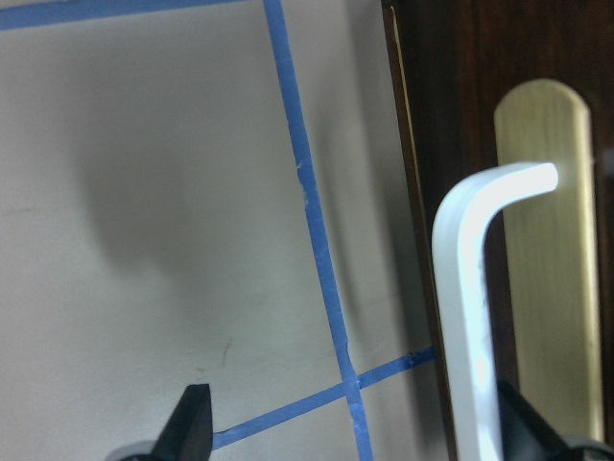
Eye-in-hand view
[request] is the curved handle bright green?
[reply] no, it's white
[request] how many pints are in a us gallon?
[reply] 8 pints
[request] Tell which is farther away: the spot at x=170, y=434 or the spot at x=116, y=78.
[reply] Between the spot at x=170, y=434 and the spot at x=116, y=78, the more distant from the lens is the spot at x=116, y=78.
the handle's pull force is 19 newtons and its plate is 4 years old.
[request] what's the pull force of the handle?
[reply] the handle's pull force is 19 newtons.
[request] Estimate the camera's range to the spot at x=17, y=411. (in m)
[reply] The spot at x=17, y=411 is at a depth of 0.230m.
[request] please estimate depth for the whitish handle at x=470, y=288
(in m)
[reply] The camera is separated from the whitish handle at x=470, y=288 by 0.139m.
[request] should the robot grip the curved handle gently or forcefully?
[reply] gently
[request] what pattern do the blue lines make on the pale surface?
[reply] a grid of crossing lines
